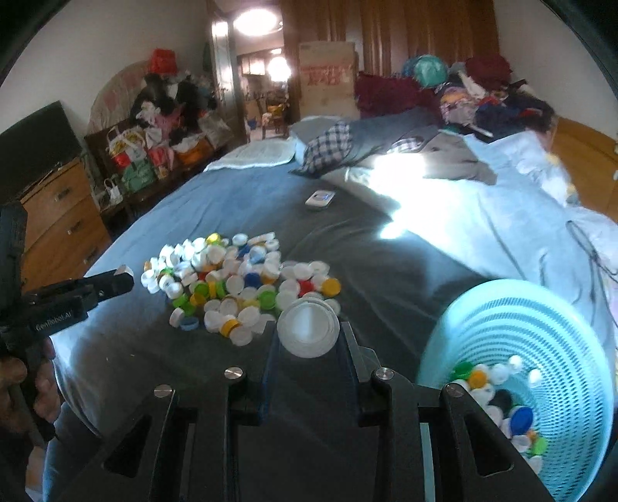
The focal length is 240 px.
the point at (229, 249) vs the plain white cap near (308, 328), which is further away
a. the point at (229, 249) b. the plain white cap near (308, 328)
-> a. the point at (229, 249)
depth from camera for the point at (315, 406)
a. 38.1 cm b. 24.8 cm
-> b. 24.8 cm
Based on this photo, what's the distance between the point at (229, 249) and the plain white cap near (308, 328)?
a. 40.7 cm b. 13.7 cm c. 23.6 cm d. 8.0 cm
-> a. 40.7 cm
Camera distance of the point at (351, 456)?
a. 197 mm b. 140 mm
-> a. 197 mm
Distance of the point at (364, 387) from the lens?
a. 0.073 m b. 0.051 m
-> a. 0.073 m
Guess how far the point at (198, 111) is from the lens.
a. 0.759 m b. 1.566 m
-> b. 1.566 m
